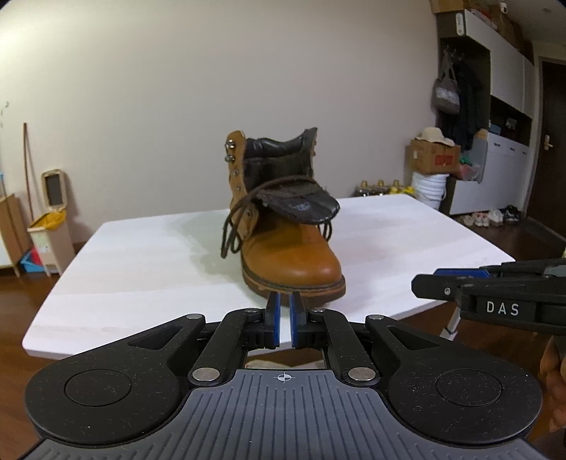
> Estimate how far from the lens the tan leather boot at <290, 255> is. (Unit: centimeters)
about 30.0cm
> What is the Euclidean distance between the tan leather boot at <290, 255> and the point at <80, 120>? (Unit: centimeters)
about 177.5cm
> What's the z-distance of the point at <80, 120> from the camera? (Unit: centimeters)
about 124.7cm
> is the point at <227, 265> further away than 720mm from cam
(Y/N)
N
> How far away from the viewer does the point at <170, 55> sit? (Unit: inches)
about 49.3in
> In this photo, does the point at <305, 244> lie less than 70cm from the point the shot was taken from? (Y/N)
Y
